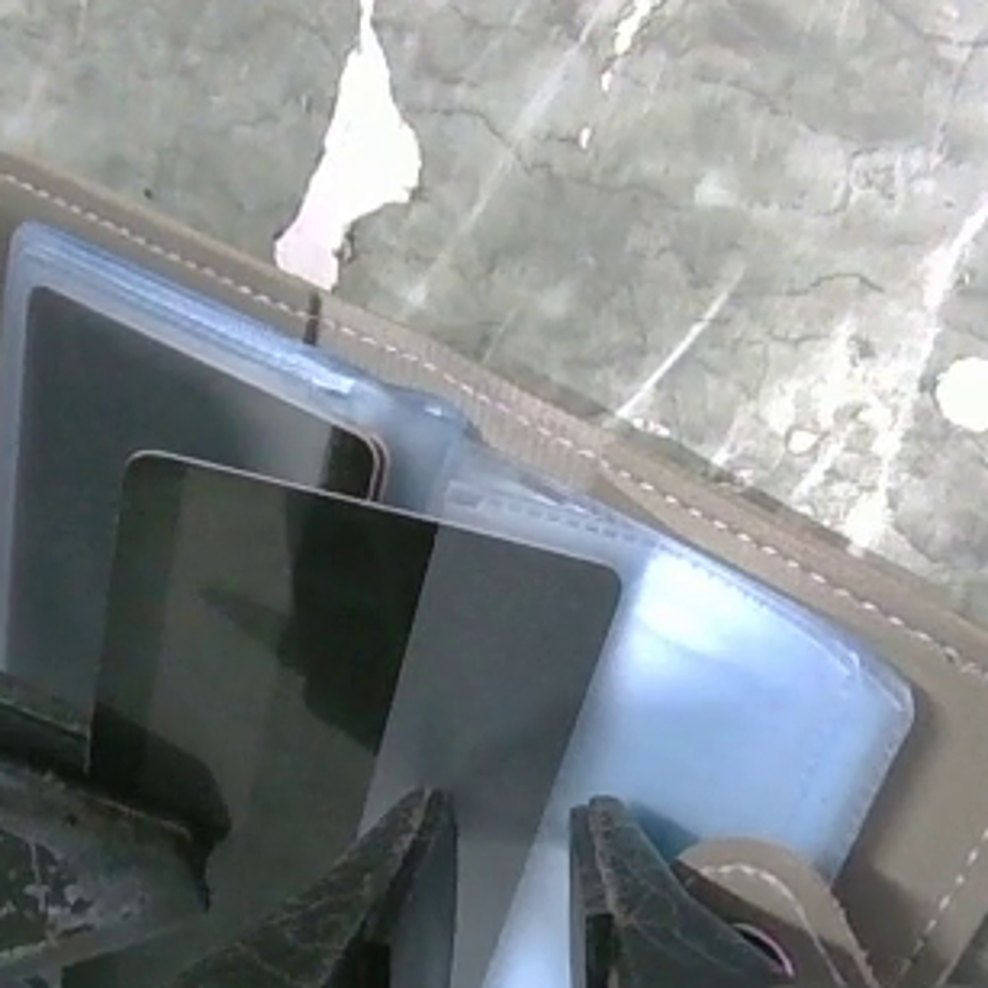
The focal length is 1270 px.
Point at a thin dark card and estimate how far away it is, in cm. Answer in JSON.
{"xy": [320, 658], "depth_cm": 14.6}
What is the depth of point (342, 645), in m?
0.146
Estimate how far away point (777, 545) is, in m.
0.132
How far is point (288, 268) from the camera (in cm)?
16.4
